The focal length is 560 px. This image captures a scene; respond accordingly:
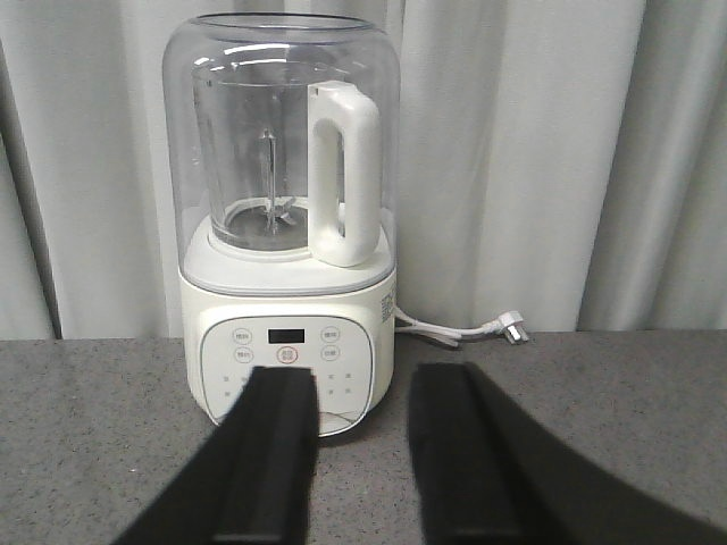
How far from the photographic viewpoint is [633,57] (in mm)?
573

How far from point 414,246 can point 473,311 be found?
121 millimetres

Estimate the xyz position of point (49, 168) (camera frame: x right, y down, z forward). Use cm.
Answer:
(-32.3, -8.8, 58.0)

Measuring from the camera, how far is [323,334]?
47.0 centimetres

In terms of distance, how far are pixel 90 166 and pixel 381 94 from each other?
33.4 cm

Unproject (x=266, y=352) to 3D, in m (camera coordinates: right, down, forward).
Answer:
(-0.083, 0.082, 0.473)

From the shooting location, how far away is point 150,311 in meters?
0.677

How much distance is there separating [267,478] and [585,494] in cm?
4.1

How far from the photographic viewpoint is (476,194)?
649mm

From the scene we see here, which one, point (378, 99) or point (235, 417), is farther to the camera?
point (378, 99)

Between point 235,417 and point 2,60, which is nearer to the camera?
point 235,417

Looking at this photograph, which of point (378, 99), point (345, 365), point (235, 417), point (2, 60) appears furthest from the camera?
point (2, 60)

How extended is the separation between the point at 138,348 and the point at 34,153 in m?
0.240

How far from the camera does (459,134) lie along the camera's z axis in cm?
61.2

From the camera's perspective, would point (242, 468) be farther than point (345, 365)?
No

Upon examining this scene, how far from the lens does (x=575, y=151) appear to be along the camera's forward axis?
2.028 ft

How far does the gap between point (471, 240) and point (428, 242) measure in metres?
0.053

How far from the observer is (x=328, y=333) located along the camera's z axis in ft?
1.544

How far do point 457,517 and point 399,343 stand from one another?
2.022 feet

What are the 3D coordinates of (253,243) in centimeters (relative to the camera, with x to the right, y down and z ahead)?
(-9.9, -1.0, 50.4)

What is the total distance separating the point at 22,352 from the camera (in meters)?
0.651

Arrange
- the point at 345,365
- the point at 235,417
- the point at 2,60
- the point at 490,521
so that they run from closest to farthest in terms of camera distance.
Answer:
1. the point at 490,521
2. the point at 235,417
3. the point at 345,365
4. the point at 2,60

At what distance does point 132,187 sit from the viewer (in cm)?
62.0
